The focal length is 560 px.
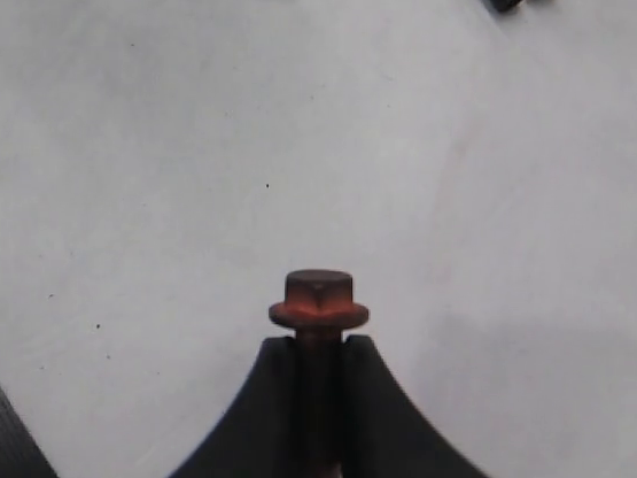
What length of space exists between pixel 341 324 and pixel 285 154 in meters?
0.177

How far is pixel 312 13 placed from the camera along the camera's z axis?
0.293 meters

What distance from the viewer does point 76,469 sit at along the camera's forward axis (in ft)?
0.807

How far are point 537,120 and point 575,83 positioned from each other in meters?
0.031

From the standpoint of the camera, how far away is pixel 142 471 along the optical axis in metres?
0.249

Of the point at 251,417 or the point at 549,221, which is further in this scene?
the point at 549,221

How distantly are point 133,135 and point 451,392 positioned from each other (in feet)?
0.637

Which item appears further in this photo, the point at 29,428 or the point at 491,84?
the point at 491,84

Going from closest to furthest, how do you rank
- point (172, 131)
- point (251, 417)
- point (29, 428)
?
1. point (251, 417)
2. point (29, 428)
3. point (172, 131)

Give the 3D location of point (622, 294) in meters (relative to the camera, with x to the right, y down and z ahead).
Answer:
(0.150, 0.027, 0.284)

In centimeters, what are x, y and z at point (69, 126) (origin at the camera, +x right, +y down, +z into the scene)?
(-12.0, -5.4, 27.0)

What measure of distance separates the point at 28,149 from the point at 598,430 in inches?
11.75

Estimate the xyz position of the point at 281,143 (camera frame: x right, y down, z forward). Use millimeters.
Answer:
(-18, -48, 279)

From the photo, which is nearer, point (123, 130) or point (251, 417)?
point (251, 417)

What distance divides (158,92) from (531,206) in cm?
19.6

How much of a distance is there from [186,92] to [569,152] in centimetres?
19.9

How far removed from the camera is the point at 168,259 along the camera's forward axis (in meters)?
0.264

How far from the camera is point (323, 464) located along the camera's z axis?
122mm

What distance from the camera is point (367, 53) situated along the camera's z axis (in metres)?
0.292

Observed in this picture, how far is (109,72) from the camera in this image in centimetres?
27.6

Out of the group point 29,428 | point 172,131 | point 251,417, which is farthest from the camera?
point 172,131

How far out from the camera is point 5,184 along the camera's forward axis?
26.2 cm

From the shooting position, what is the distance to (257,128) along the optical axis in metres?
0.279
